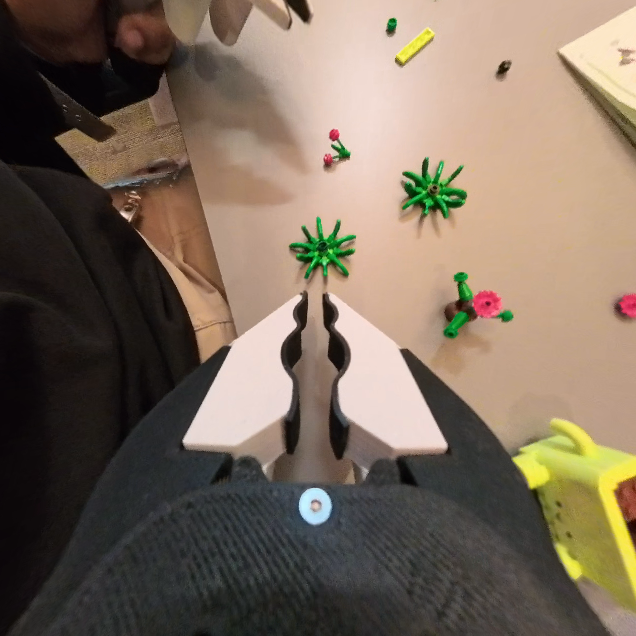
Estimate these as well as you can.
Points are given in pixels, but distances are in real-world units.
The distance of point [248, 299] from point [87, 115] is about 0.251 m.
Measured from the camera, point [204, 330] is 0.212 m away.
Given point [87, 115] and point [599, 340], the farther one from the lens is point [87, 115].
